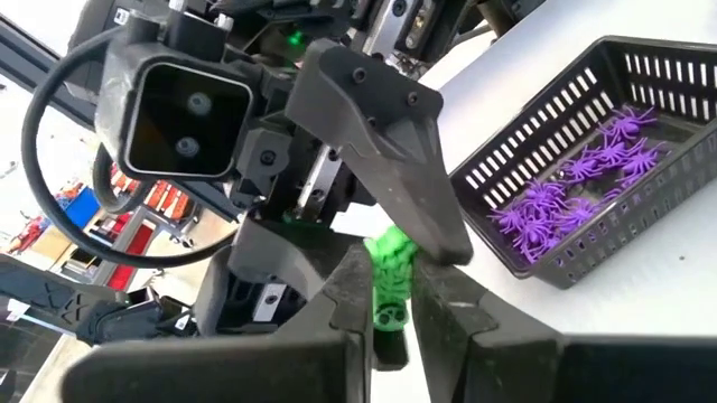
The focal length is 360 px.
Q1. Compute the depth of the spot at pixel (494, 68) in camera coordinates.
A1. 41.0 cm

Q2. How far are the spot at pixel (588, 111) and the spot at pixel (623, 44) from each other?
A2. 4.7 cm

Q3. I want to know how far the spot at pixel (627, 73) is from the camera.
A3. 24.3 cm

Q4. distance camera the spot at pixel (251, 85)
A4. 14.3 cm

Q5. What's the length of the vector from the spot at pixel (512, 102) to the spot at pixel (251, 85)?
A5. 29.5 cm

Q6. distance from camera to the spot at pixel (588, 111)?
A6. 26.2 cm

